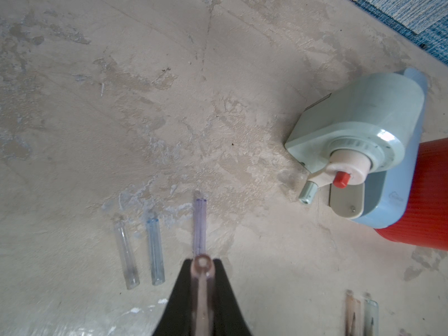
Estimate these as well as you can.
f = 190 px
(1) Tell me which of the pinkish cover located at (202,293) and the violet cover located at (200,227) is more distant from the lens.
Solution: The farther one is the violet cover.
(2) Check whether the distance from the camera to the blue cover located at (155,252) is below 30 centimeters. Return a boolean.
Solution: true
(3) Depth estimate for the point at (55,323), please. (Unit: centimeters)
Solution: Its depth is about 12.3 centimeters.
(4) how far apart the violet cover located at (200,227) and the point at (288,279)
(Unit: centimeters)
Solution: Roughly 10.0 centimeters.
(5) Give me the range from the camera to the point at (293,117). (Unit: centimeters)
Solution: It's roughly 22.5 centimeters from the lens.
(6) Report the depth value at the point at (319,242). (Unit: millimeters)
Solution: It's about 211 millimeters away.
